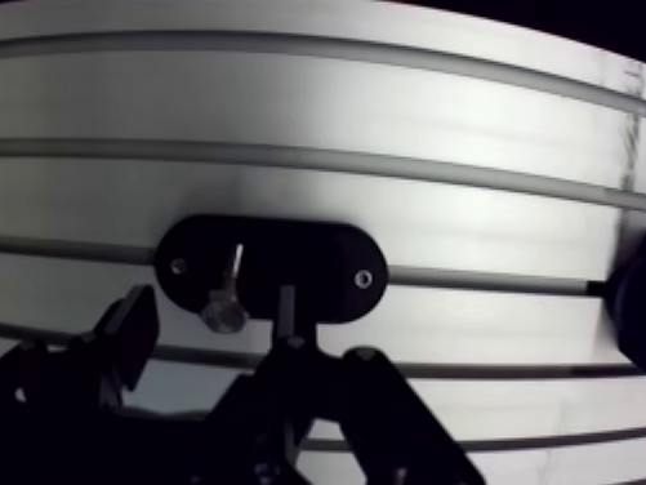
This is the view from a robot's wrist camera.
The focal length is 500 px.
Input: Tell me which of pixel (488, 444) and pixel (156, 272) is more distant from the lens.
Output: pixel (488, 444)
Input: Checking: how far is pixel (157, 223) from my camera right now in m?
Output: 0.218
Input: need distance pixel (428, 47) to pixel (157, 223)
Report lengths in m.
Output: 0.146
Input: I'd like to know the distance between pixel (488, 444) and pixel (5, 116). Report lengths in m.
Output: 0.317
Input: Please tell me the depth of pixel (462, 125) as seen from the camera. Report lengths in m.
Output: 0.212
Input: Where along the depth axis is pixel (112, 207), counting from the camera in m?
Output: 0.215
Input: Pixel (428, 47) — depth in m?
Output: 0.203
